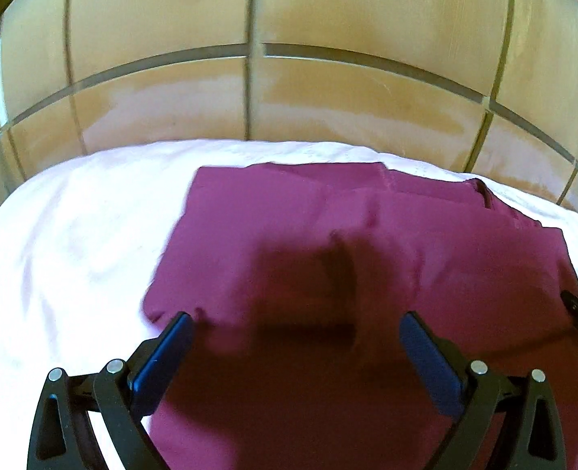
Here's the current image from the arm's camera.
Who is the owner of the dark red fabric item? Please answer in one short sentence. The photo does not show who owns it.
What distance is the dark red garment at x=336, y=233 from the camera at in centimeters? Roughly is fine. I'd estimate 18 centimeters.
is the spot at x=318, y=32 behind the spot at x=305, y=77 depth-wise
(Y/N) N.
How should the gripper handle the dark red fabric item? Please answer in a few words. Pinch a fold and lift gently.
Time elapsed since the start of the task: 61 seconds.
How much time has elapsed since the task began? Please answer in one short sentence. The elapsed time is 61 seconds.
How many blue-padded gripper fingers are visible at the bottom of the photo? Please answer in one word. Two
